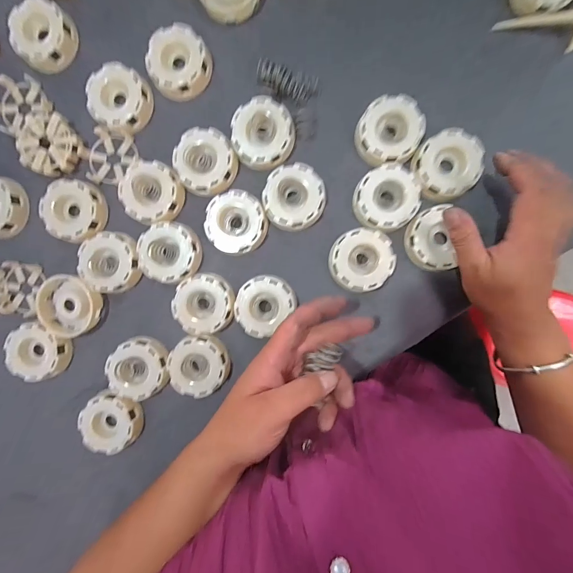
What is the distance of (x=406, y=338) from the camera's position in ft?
1.141

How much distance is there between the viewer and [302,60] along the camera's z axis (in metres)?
0.402

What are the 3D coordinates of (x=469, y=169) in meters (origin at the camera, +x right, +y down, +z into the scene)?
(0.185, -0.118, 0.316)

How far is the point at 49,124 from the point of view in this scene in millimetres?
340

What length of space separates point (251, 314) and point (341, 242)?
0.400 ft

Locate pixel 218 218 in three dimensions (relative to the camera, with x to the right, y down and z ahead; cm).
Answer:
(-7.3, -7.2, 33.3)

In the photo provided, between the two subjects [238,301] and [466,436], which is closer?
[466,436]

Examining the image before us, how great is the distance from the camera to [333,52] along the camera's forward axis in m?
0.399

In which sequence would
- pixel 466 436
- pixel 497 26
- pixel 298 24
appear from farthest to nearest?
pixel 298 24
pixel 497 26
pixel 466 436

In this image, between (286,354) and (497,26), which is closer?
(286,354)

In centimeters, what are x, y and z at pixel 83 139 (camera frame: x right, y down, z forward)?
(-22.9, -16.5, 35.2)

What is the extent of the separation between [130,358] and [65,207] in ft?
0.601

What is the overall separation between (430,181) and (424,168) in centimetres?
1.4

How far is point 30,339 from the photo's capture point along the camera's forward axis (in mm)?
360

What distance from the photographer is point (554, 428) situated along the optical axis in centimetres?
30.8

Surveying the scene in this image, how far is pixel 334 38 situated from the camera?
39.0cm

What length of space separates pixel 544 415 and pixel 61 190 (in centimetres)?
56.1

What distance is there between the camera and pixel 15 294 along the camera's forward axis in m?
0.369

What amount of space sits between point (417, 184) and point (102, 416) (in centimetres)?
42.6

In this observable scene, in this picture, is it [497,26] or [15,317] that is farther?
[15,317]

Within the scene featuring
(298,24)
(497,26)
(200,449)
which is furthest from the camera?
(298,24)

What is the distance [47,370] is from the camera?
0.351 metres
